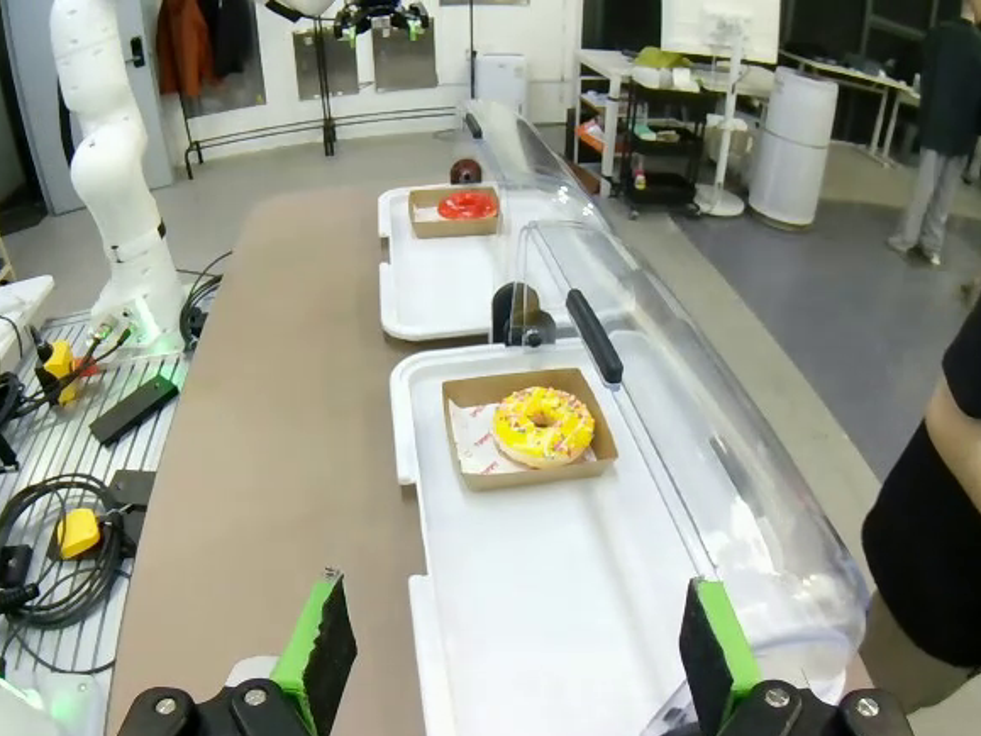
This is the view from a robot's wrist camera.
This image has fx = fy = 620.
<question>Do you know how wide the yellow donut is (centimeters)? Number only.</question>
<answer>9.1</answer>
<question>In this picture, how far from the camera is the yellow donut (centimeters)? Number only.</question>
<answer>57.0</answer>
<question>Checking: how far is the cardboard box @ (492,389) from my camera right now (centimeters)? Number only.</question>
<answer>61.7</answer>
